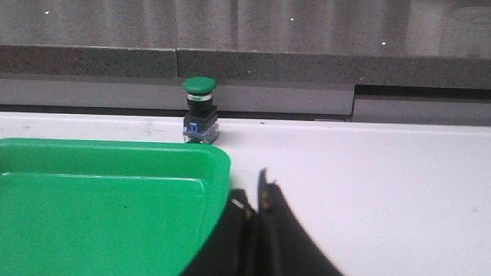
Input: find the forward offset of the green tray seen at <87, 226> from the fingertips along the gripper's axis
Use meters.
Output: approx. 0.209 meters
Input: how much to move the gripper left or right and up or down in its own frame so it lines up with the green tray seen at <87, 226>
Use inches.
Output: left: 5.6 inches; down: 6.2 inches
